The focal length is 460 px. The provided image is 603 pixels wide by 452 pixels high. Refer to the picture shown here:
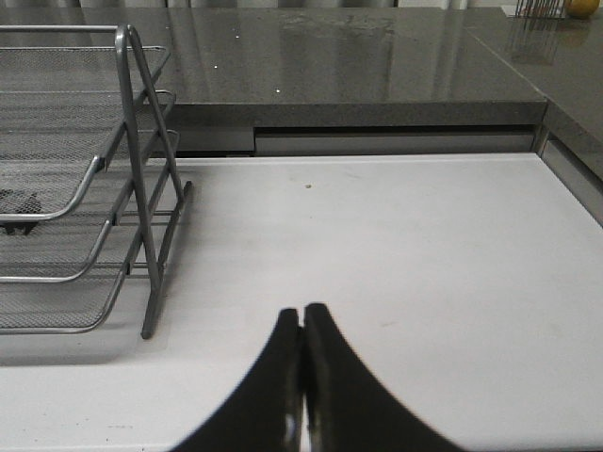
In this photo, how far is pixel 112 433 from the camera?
387 mm

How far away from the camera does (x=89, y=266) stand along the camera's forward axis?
39.0cm

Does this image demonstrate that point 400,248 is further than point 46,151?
Yes

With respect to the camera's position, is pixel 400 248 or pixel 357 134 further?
pixel 357 134

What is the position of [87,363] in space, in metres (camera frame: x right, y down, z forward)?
(-0.199, 0.140, 0.440)

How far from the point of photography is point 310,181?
0.699m

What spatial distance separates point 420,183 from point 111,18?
0.830 meters

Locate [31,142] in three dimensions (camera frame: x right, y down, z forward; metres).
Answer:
(-0.261, -0.071, 0.458)

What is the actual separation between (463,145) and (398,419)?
748 mm

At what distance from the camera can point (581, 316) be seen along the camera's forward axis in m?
0.487

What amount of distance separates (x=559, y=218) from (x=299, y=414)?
2.147 ft

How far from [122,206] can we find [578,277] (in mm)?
500

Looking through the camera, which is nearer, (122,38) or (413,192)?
(122,38)

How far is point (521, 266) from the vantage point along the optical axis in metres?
0.551

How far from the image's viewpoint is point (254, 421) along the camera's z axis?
0.220 ft

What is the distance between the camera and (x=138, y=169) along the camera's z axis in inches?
17.29

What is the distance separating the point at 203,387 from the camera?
421 millimetres
